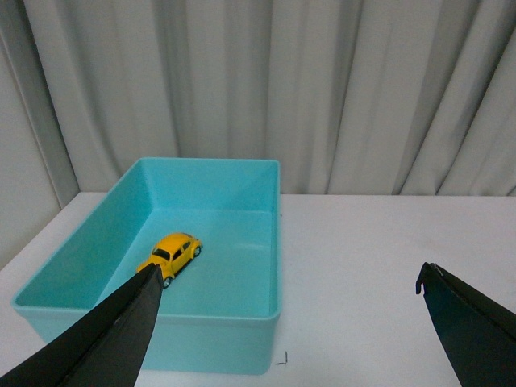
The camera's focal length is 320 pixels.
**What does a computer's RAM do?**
Temporarily holds data in use

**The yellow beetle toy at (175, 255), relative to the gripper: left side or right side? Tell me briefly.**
It's left for the yellow beetle toy at (175, 255).

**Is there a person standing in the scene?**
No, there is no person in view.

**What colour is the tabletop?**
The tabletop is white.

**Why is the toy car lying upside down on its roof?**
The toy car isn't upside down; its roof is facing up.

